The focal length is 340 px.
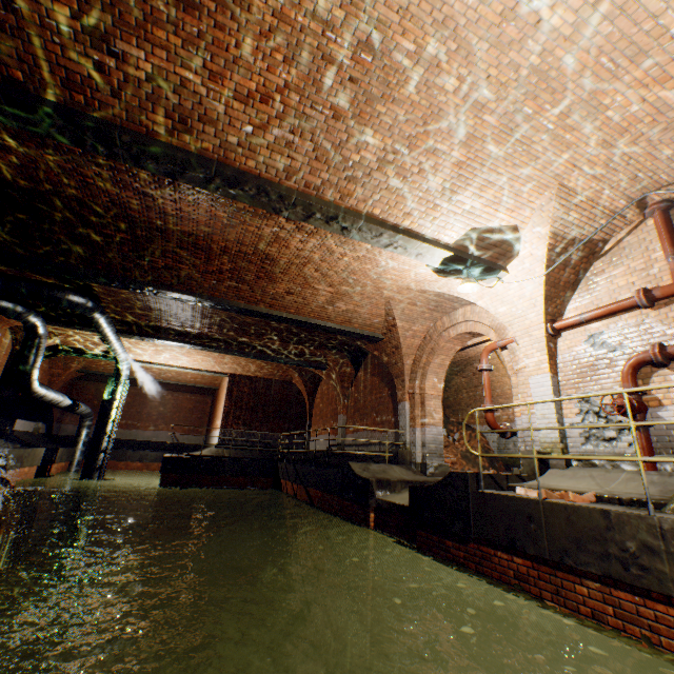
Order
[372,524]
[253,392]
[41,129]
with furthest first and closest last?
1. [253,392]
2. [372,524]
3. [41,129]

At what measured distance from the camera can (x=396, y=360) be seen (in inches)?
460

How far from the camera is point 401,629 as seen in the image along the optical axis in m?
6.79

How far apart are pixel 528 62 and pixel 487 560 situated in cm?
667

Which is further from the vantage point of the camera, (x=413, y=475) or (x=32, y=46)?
(x=413, y=475)

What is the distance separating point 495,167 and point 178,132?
185 inches

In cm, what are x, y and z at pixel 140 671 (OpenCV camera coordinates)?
(-529, 901, 908)

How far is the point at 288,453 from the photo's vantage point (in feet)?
60.8

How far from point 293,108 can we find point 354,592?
1007cm

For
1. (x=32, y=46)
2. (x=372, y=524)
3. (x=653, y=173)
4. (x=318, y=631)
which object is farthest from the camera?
(x=318, y=631)

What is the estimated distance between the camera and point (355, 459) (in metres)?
13.2

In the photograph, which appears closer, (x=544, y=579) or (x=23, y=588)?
(x=544, y=579)

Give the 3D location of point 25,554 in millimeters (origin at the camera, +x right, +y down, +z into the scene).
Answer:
(-13152, 9191, 14242)

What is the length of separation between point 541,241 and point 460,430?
10361 millimetres

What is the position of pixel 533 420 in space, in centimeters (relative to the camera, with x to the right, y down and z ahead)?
(416, 177, 714)

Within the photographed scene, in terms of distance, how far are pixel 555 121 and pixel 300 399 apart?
692 inches

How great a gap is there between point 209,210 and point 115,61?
8.45ft

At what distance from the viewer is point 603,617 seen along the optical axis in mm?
3701

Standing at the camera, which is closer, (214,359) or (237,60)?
(237,60)

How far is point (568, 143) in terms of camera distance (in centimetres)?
480

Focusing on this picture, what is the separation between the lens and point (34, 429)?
18.6 metres

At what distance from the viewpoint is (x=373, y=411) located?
13477mm

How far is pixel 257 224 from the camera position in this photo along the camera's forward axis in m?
6.73
